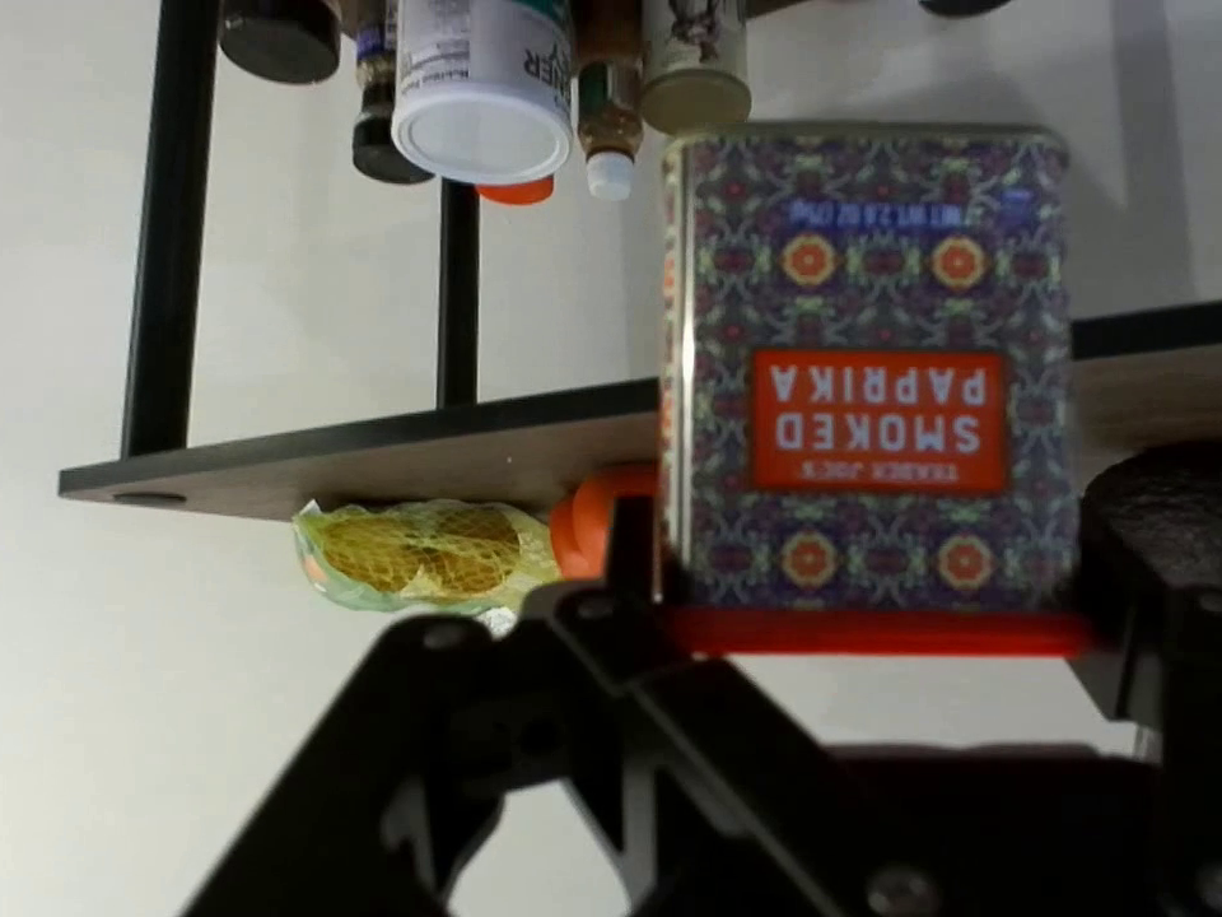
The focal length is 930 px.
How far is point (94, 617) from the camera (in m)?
1.08
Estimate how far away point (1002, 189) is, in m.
0.14
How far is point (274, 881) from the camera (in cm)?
7.8
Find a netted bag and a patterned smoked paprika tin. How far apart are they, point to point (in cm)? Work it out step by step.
Netted bag: pixel (432, 554), depth ≈ 49.6 cm
Patterned smoked paprika tin: pixel (871, 305), depth ≈ 13.9 cm
Difference across the image ≈ 17.6 cm
Depth difference = 49.6 − 13.9 = 35.7 cm
Straight-line distance = √(difference across the image² + depth difference²) = √(17.6² + 35.7²) = 39.8 cm
